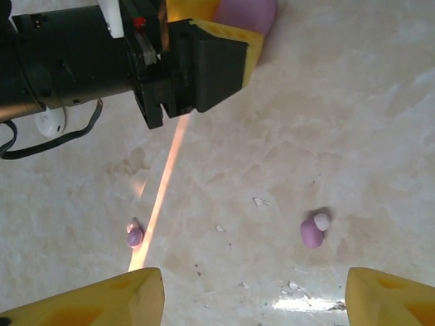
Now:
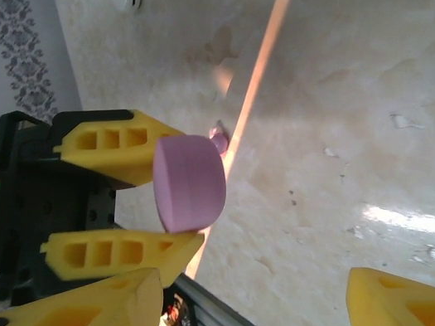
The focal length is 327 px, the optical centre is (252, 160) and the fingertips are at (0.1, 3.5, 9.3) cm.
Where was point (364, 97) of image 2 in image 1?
[236, 189]
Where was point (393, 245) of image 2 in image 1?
[268, 287]
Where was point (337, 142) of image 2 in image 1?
[224, 220]
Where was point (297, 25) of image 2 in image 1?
[190, 146]
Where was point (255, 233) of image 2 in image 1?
[170, 311]
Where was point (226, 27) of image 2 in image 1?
[140, 148]
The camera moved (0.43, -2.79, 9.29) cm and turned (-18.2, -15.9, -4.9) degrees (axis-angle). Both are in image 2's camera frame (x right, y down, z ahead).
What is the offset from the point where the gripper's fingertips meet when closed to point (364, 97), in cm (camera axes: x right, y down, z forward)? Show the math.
Same point in image 1: (236, 189)
Lens distortion: small
With the camera's turn undone = (236, 189) rotated by (18.2, 15.9, 4.9) degrees = (332, 85)
Disparity in x = 332 - 364 = -32 px
Pixels from centre = 332 - 252 = 80 px
Depth = (focal length · move right - pixels from centre · move ahead) / disparity = (327 · 0.43 - 80 · 9.29) / (-32) = (140.61 - 743.2) / (-32) = -602.59 / (-32) = 18.8 cm
Right of the camera = (x - centre x) · depth / focal length = (364 - 252) · 18.8 / 327 = 6.4 cm
Down from the camera = (y - centre y) · depth / focal length = (97 - 160) · 18.8 / 327 = -3.6 cm
From the fingertips = (right, down, depth) - fingertips = (6.4, -3.6, 18.8) - (0.1, 3.5, 9.3) = (6.3, -7.1, 9.5) cm
Is that point where the fingertips would close? no
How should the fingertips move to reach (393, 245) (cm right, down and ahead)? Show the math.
Same point in image 1: (268, 287)
Lens distortion: small
With the camera's turn undone = (268, 287) rotated by (18.2, 15.9, 4.9) degrees = (352, 185)
Disparity in y = 185 - 245 = -60 px
Pixels from centre = 185 - 160 = 25 px
Depth = (focal length · move down - pixels from centre · move ahead) / disparity = (327 · (-2.79) - 25 · 9.29) / (-60) = (-912.33 - 232.25) / (-60) = -1144.58 / (-60) = 19.1 cm
Right of the camera = (x - centre x) · depth / focal length = (393 - 252) · 19.1 / 327 = 8.2 cm
Down from the camera = (y - centre y) · depth / focal length = (245 - 160) · 19.1 / 327 = 5.0 cm
From the fingertips = (right, down, depth) - fingertips = (8.2, 5.0, 19.1) - (0.1, 3.5, 9.3) = (8.1, 1.5, 9.8) cm
Is that point where the fingertips would close? no
